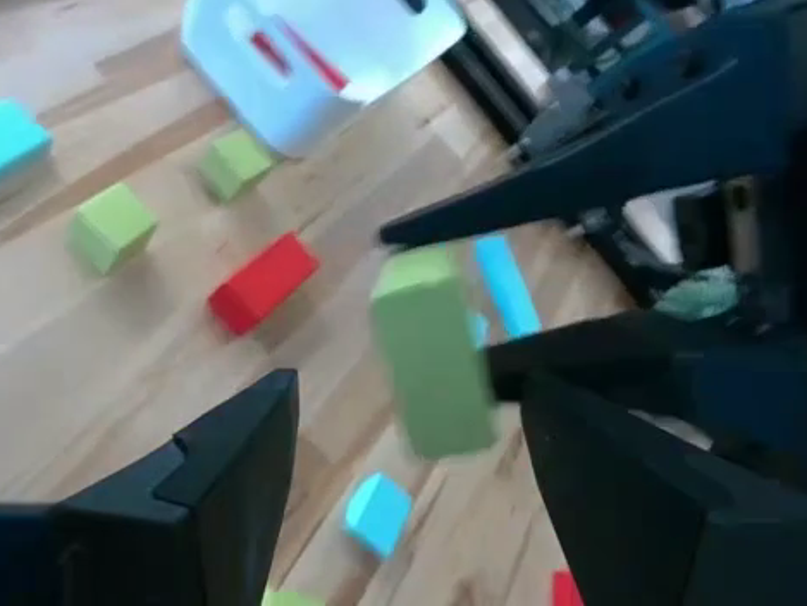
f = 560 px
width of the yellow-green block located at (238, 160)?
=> About 4.1 cm.
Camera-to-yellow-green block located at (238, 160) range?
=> About 33.6 cm.
